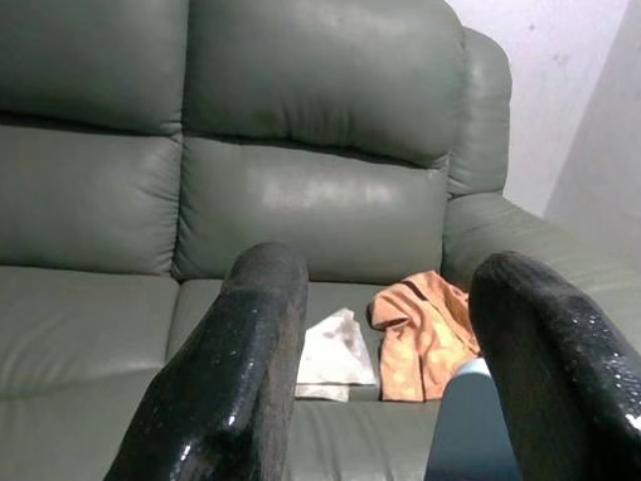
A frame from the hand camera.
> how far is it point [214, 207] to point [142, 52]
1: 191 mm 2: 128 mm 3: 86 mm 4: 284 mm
4
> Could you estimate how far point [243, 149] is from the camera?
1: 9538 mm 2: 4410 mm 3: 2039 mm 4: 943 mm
4
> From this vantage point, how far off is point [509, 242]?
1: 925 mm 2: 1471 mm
1
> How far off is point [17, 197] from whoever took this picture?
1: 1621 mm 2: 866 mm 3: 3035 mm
2
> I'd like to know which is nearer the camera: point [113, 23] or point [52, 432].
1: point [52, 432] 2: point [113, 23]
1
